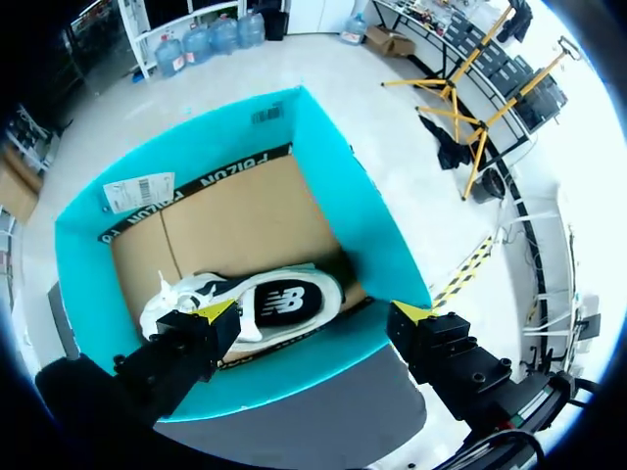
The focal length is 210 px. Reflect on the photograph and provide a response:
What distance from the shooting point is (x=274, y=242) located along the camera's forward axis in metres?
0.304

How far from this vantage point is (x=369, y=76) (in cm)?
158.3

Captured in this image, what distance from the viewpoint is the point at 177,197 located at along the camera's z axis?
0.919 ft

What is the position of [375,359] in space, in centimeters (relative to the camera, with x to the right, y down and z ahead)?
(10.1, 21.5, 28.8)

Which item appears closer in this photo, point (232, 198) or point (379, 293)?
point (379, 293)

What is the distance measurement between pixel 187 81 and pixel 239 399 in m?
2.193

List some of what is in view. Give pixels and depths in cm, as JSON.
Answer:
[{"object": "dark logo", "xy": [260, 299], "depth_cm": 24.6}]

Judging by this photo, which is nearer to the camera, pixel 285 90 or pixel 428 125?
pixel 285 90

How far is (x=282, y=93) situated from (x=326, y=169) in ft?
0.362

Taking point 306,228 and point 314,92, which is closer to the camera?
point 306,228

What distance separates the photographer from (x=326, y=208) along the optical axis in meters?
0.305

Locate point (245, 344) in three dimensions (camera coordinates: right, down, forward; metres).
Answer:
(-0.068, 0.111, 0.174)

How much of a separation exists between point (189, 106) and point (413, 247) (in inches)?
77.15

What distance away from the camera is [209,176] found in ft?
0.928

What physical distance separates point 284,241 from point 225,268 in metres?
0.098

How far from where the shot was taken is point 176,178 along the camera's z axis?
0.239m

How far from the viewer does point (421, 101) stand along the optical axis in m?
1.632

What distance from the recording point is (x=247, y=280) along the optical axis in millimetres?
206
